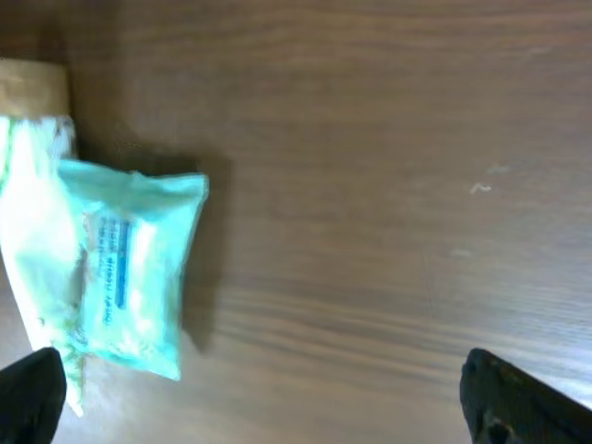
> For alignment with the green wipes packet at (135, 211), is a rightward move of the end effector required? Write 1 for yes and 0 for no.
0
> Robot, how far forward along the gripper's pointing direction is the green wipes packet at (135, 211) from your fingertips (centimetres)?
12 cm
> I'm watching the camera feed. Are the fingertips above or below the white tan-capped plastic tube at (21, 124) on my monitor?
below
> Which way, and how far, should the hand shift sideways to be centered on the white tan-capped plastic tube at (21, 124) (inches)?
left 5 in
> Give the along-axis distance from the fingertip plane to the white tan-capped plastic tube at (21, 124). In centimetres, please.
14 cm
